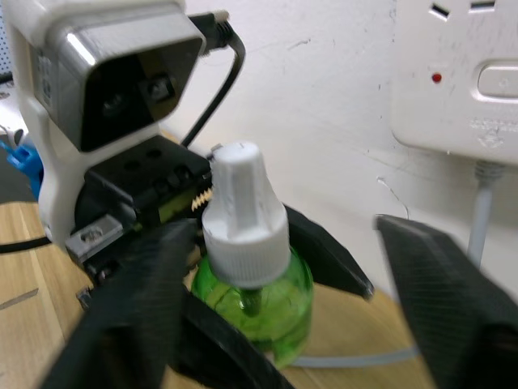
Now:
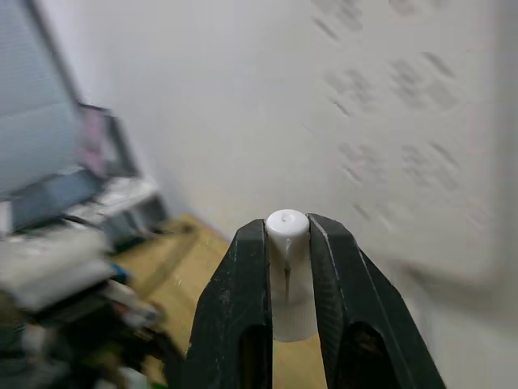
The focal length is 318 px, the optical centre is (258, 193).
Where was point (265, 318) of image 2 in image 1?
on the gripper
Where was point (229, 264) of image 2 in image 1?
on the gripper
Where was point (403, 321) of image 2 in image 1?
on the gripper
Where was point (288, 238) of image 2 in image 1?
moved
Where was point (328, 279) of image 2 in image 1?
on the gripper
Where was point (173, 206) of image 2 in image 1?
hidden
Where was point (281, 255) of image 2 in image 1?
moved
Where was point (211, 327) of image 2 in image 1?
on the gripper
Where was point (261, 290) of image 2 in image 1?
on the gripper
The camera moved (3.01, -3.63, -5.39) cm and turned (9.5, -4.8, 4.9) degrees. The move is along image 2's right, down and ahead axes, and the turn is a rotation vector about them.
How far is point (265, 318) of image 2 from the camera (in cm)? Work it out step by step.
Same point in image 1: it moves with the camera, so can't triangulate
Estimated depth ≈ 5.9 cm
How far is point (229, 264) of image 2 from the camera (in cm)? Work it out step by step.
Same point in image 1: it moves with the camera, so can't triangulate
Estimated depth ≈ 7.3 cm
